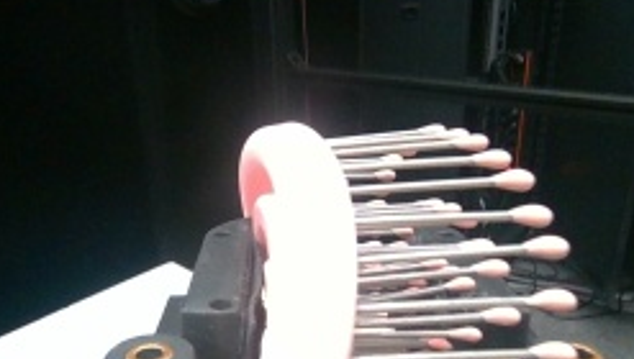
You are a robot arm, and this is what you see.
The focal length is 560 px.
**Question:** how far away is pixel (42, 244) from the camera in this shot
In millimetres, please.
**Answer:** About 1168 millimetres.

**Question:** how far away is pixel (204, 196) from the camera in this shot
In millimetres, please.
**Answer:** About 1467 millimetres.

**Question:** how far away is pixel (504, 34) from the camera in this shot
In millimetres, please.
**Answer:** About 1806 millimetres.

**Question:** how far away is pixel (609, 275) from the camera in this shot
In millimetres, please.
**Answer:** About 1595 millimetres.

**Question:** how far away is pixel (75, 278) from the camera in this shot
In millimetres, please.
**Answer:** About 1240 millimetres.

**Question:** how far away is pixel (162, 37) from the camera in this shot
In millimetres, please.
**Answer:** About 1301 millimetres.

